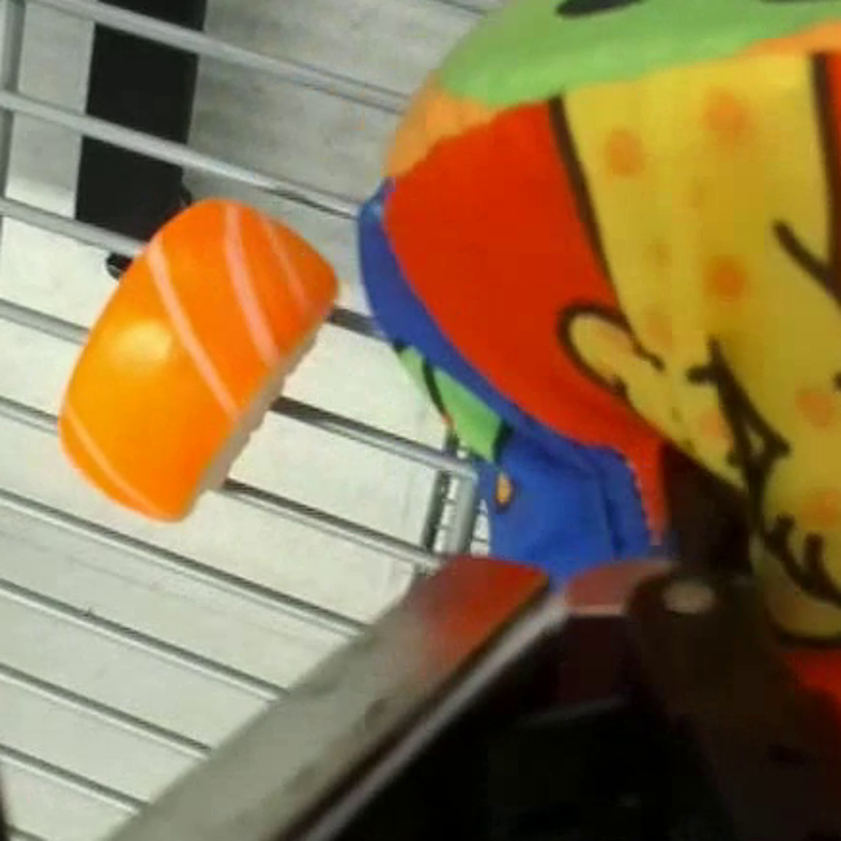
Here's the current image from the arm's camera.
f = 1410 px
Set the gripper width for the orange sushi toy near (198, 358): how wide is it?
3.1 cm.
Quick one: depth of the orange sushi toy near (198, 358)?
22.7 cm.
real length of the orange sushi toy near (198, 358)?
5.5 cm.
